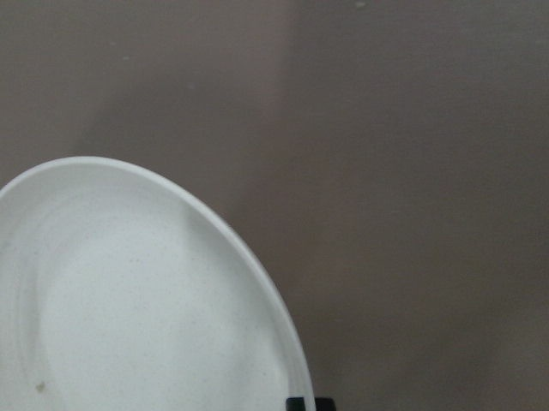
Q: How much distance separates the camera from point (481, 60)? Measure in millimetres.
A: approximately 200 mm
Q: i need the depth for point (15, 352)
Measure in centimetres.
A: approximately 21.7 cm
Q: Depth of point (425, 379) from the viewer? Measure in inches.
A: approximately 8.8 in
